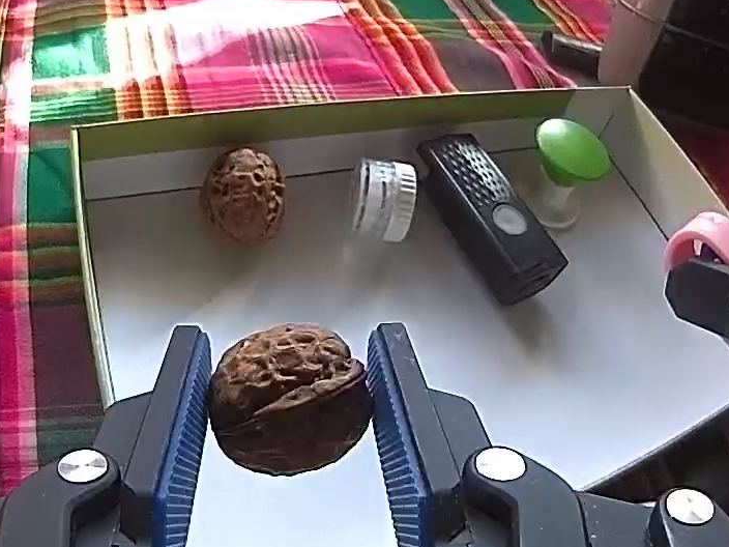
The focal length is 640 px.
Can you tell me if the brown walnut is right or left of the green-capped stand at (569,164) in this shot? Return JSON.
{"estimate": "left"}
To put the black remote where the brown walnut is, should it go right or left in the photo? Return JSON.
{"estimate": "left"}
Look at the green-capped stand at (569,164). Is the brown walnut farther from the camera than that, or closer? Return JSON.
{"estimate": "closer"}
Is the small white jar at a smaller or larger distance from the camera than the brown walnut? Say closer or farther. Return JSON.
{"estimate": "farther"}
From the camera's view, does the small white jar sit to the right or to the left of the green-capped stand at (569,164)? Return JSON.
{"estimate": "left"}
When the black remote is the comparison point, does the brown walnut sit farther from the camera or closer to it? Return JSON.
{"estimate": "closer"}
